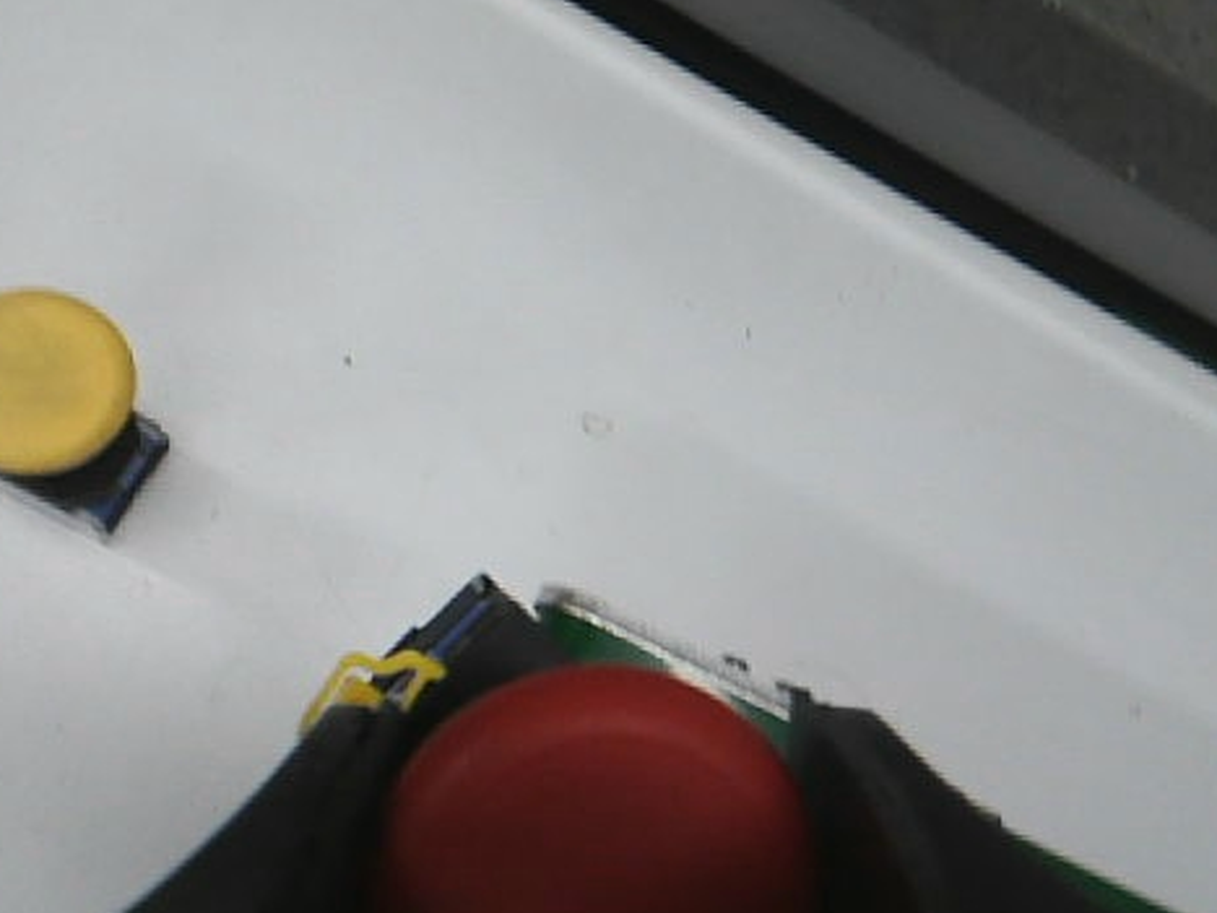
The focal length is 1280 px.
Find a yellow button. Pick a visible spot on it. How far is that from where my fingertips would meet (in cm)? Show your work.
Where the fingertips would meet: at (582, 868), depth ≈ 11.6 cm
Yellow button: at (27, 386), depth ≈ 24.3 cm
Forward = object depth - fingertip depth = 24.3 - 11.6 = 12.7 cm
Right of the fingertips ≈ -10.5 cm
Down from the fingertips ≈ -5.5 cm
Total distance = √(forward² + right² + down²) = √(12.7² + (-10.5)² + (-5.5)²) = 17.4 cm
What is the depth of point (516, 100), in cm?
36.6
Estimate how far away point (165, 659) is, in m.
0.31
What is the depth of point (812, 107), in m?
0.39
